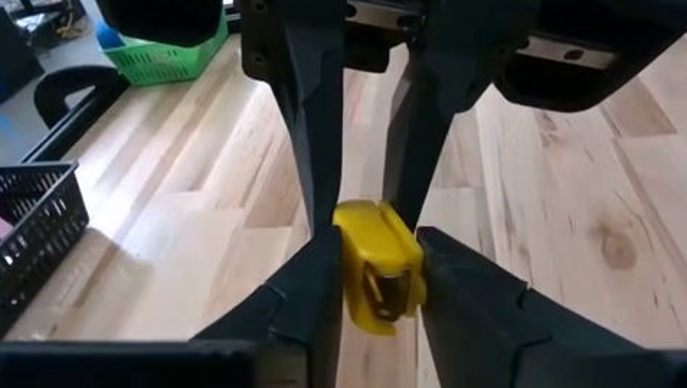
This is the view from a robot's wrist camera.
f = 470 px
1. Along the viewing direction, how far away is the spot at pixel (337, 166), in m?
0.121 meters
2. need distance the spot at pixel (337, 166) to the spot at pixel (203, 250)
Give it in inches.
9.2 inches
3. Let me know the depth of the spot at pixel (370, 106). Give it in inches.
16.8 inches
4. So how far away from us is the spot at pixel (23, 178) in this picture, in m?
0.365 meters
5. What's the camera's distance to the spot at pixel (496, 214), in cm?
30.0 centimeters
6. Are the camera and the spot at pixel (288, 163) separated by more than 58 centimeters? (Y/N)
N
